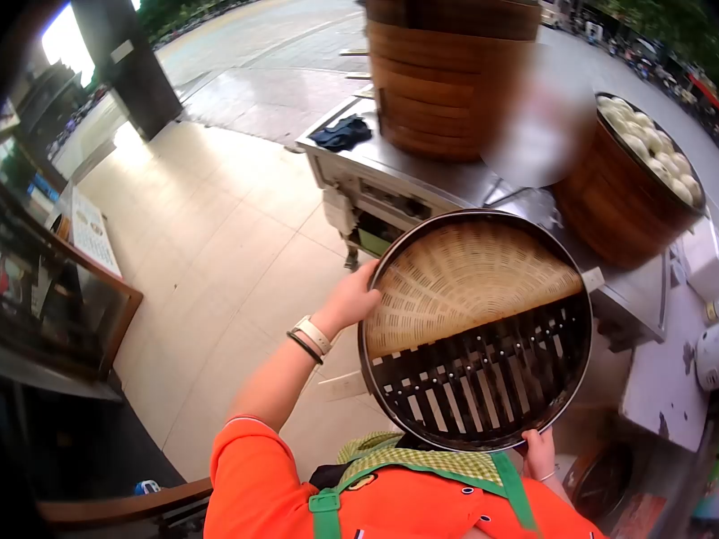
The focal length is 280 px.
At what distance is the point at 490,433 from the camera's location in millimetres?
381

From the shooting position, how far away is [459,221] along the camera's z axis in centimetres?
47.5

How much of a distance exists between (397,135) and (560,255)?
1.713 feet

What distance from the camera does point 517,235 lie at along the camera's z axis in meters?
0.446

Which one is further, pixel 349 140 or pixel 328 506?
pixel 349 140

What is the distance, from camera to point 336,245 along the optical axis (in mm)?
1544

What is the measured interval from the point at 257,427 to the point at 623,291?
80.0cm

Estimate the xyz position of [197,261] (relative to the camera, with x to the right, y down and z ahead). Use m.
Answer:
(-1.122, -0.060, 1.659)

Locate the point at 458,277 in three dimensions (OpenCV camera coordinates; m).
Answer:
(0.168, 0.013, 0.449)

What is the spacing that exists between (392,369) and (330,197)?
638 millimetres

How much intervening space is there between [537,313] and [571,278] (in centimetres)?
9.0

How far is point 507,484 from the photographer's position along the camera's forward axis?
0.602 ft

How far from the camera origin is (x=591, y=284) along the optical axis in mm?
408

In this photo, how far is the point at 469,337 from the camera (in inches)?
17.04

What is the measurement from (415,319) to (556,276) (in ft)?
0.856

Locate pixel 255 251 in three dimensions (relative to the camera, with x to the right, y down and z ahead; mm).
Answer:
(-636, -113, 1598)

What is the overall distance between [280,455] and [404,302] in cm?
29.8

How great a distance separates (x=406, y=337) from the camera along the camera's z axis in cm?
41.1

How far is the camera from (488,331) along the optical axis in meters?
0.428
